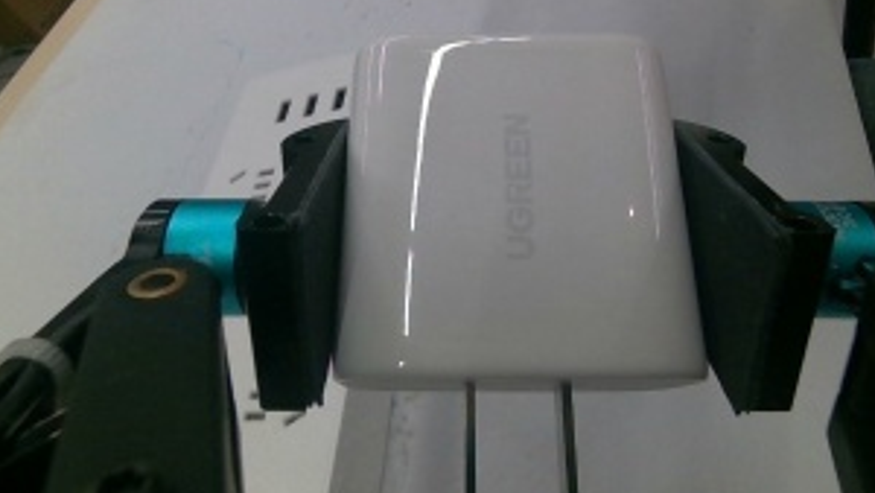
Quick check: width of the small white plug-in charger at (x=520, y=272)?
[1] 0.117 metres
[2] 0.047 metres
[3] 0.074 metres

[2] 0.047 metres

Can you tell how far the small white plug-in charger at (x=520, y=272) is from the camera?
[1] 0.053 metres
[2] 0.086 metres

[2] 0.086 metres

